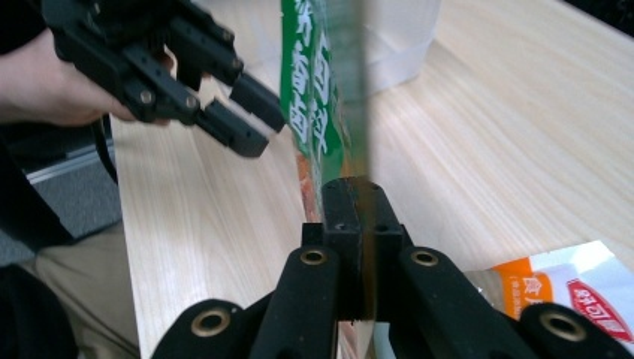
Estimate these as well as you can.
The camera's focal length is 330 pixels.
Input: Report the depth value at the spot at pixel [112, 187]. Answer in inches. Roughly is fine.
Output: 44
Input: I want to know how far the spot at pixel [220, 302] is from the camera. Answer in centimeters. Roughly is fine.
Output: 6
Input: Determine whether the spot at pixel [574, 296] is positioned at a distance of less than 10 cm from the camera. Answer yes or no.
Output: No
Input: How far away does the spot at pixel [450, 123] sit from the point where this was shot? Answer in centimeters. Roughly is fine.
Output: 34
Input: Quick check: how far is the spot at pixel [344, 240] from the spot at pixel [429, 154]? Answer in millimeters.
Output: 262
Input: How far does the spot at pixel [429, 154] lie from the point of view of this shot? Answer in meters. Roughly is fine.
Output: 0.31
